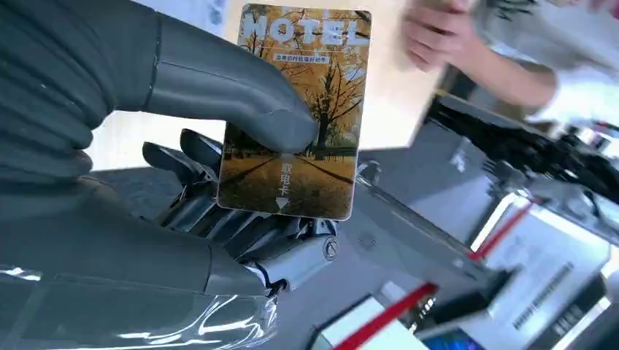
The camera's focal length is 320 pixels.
(1) Camera distance of the point at column 394, row 33?
Solution: approximately 431mm
(2) Checking: how far is the point at column 404, row 50 from my camera right now?
Solution: approximately 467mm
(3) Measure the straight-line distance from the point at column 404, row 50 to the point at column 394, row 33.
Solution: approximately 44mm
